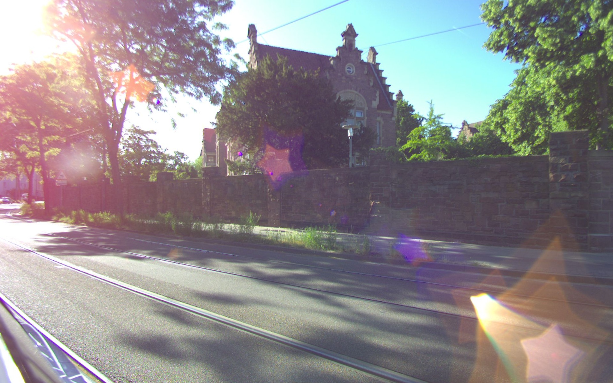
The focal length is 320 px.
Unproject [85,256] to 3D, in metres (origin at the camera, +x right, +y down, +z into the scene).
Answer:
(-5.61, 1.67, 8.25)

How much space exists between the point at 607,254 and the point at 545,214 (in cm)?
136

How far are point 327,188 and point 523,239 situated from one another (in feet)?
20.1

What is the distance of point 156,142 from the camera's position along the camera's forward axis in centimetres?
4501

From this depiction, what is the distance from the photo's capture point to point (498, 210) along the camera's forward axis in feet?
27.6

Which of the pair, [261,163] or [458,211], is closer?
[458,211]

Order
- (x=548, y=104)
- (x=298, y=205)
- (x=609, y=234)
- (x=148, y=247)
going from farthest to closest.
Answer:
(x=548, y=104), (x=298, y=205), (x=148, y=247), (x=609, y=234)

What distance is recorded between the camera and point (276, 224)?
13.3m

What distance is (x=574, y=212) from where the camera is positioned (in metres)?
7.41

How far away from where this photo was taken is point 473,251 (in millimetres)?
7631

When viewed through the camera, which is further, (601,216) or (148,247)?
(148,247)

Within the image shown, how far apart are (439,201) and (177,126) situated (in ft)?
53.9

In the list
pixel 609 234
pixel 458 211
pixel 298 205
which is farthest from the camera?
pixel 298 205

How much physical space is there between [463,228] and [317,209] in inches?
199

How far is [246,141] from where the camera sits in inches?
773

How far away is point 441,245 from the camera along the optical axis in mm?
8434

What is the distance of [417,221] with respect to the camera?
976cm

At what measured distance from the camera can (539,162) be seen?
312 inches

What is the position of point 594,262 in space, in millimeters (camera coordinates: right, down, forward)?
(5671, 1366, 6181)

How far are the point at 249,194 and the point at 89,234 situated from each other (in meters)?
6.94

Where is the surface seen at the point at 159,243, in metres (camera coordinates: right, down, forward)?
(-4.88, 1.76, 10.91)

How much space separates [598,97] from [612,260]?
12.4 m

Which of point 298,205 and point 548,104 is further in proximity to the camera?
point 548,104
